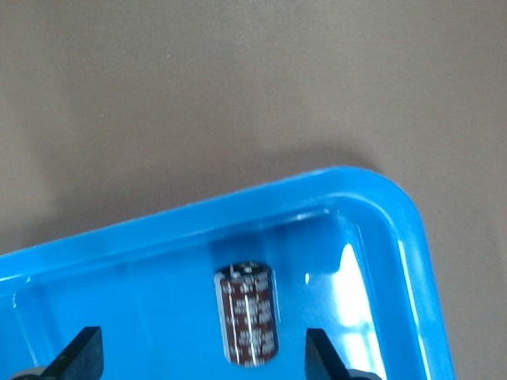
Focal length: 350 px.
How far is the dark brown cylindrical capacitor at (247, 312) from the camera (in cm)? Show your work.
True span ≈ 5.2 cm
Opposite edges: (241, 262), (255, 364)
Apparent span = sqrt((255 - 241)^2 + (364 - 262)^2) = 103 px
Distance from the camera = focal length * true span / apparent span = 350 * 5.2 / 103 = 17.7 cm
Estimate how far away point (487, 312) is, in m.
0.180
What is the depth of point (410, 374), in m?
0.174
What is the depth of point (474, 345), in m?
0.185
